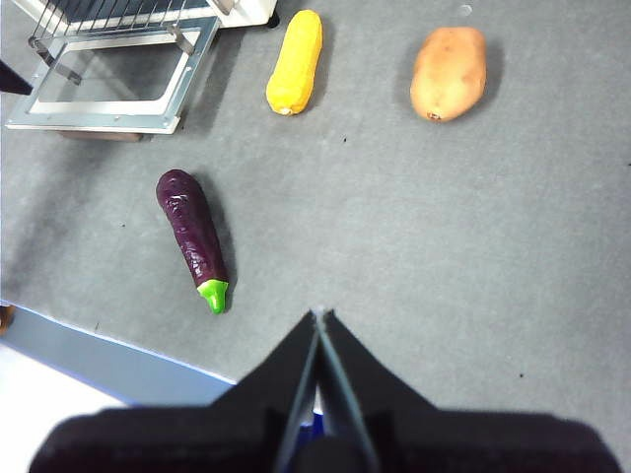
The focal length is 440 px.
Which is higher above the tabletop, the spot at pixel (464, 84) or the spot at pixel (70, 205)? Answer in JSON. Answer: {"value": "spot at pixel (464, 84)"}
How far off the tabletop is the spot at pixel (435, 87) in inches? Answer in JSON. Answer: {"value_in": 2.0}
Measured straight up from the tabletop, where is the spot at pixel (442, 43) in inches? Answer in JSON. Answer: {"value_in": 2.1}
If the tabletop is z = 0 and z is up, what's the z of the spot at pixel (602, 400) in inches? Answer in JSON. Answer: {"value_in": 0.0}
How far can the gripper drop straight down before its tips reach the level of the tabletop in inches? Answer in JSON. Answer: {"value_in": 9.9}
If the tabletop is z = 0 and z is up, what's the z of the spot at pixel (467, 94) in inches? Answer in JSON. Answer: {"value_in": 1.6}
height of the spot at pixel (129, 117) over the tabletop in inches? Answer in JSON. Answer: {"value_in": 1.7}
